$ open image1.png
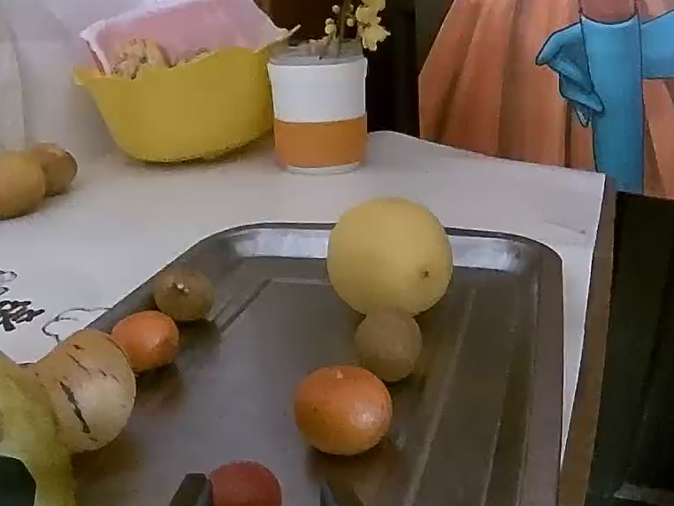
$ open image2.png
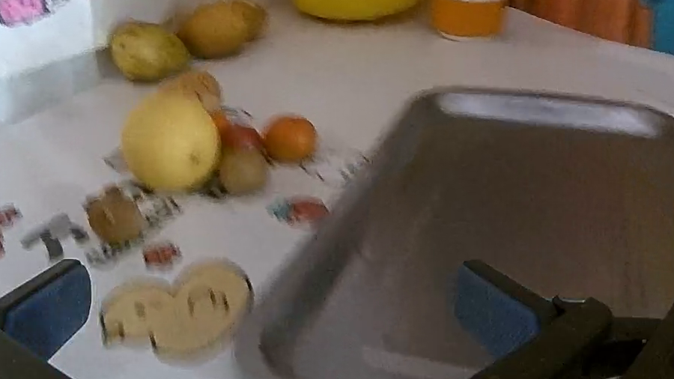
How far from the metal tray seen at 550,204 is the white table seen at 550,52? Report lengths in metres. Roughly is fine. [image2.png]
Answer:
0.29m
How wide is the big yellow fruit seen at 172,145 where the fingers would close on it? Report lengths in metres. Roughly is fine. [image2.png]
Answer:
0.06m
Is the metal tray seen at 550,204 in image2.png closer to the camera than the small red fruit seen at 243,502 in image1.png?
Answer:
no
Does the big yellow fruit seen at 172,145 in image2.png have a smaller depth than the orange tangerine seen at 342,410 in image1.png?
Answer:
no
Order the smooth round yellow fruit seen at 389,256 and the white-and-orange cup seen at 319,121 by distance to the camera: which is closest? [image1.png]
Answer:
the smooth round yellow fruit
